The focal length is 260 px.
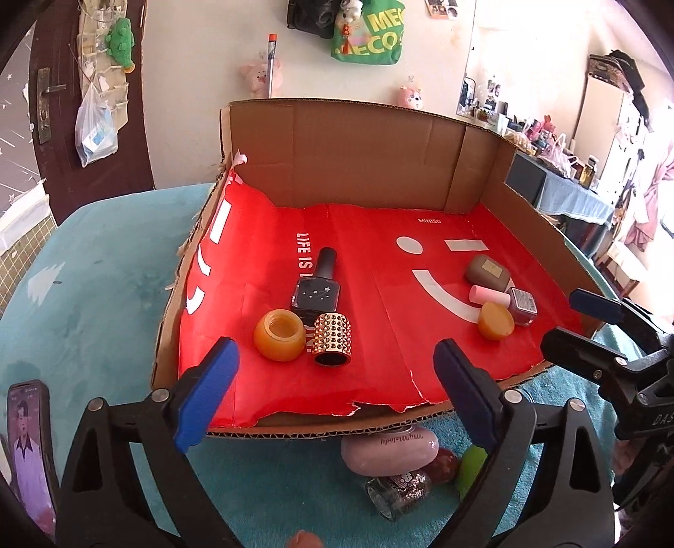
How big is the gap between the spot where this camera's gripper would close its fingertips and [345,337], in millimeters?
36

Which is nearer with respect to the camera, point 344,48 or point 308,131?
point 308,131

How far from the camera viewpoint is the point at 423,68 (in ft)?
3.345

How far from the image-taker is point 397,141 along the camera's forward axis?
275mm

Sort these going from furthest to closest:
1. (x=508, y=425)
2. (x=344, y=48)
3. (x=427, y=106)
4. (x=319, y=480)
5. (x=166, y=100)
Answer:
(x=427, y=106) > (x=166, y=100) > (x=344, y=48) > (x=319, y=480) > (x=508, y=425)

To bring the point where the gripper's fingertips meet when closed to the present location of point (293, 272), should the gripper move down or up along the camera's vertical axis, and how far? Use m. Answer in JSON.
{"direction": "up", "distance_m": 0.032}

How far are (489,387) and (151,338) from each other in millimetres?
223

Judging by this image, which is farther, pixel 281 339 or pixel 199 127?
pixel 199 127

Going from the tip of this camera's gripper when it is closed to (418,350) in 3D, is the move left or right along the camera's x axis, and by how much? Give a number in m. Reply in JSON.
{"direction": "right", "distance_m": 0.064}

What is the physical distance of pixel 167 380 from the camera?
0.311 ft

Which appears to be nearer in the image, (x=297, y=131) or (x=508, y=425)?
(x=508, y=425)

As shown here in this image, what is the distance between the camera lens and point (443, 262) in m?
0.272

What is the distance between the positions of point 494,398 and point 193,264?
17.6cm

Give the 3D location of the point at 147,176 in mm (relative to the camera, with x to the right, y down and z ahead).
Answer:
(-1041, -516, 1100)

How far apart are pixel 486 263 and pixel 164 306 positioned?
0.320 m

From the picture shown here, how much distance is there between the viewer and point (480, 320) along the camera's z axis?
19.6cm

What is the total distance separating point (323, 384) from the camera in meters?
0.160

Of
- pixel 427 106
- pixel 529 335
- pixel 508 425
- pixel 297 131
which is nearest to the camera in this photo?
pixel 508 425

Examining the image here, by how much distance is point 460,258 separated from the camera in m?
0.284

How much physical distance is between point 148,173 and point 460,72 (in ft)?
6.090

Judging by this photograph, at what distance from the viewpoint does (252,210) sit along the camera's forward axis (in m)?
0.262

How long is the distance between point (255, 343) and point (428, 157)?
0.943 feet

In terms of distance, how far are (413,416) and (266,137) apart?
11.16 inches

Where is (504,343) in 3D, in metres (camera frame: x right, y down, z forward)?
(0.155, 0.068, 0.194)

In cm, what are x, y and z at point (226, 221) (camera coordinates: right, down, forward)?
(-10.1, -4.4, 22.5)

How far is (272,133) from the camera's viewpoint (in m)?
0.250

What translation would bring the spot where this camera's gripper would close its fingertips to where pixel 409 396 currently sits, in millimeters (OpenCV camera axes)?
(49, 47, 19)
